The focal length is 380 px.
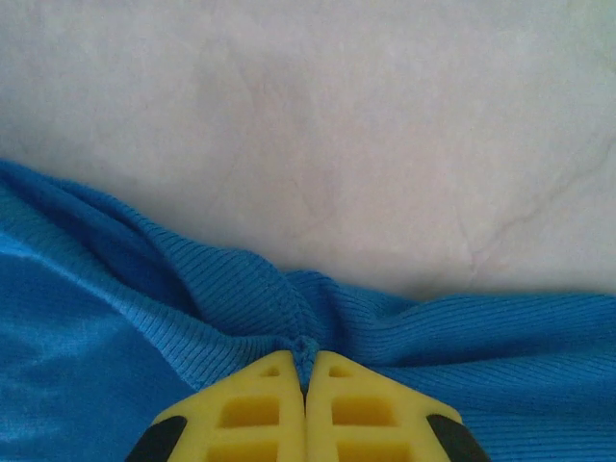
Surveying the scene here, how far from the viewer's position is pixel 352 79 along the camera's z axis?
9.8 centimetres

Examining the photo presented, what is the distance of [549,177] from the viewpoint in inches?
4.51

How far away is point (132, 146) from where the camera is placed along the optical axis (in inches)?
3.82

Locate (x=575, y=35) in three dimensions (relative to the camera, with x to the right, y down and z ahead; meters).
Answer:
(0.074, -0.054, 0.102)

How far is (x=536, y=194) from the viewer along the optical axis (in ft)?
0.38

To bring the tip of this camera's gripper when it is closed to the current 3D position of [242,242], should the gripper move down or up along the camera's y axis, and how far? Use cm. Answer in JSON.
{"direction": "up", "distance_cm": 3.2}

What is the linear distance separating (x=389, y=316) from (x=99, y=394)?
93 millimetres

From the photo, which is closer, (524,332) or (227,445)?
(227,445)

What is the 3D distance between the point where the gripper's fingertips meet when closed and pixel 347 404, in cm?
2.4

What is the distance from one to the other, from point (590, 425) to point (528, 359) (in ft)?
0.10

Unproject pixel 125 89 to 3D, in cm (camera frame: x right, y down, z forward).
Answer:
(-4.4, -3.5, 9.3)

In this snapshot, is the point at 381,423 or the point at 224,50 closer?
the point at 381,423

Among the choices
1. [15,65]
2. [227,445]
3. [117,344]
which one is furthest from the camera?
[117,344]

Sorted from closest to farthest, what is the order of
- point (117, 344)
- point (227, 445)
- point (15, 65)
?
point (227, 445), point (15, 65), point (117, 344)

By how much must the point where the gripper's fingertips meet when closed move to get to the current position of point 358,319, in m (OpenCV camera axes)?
(0.015, -0.011, 0.014)

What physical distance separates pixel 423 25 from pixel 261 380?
0.09 meters

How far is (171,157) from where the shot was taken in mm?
99

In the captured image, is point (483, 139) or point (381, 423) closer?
point (381, 423)

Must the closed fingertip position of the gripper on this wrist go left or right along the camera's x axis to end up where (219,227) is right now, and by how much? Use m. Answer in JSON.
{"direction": "left", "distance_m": 0.024}

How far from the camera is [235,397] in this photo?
0.07 meters

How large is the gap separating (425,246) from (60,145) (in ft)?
0.34

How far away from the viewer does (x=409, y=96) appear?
102mm

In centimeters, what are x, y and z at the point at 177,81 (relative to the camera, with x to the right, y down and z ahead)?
(-3.1, -3.8, 9.3)

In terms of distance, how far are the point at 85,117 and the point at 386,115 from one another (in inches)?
3.05

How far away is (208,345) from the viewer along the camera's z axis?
0.10 m

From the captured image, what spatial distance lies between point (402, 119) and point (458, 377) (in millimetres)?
78

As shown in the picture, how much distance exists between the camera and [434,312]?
11.2 centimetres
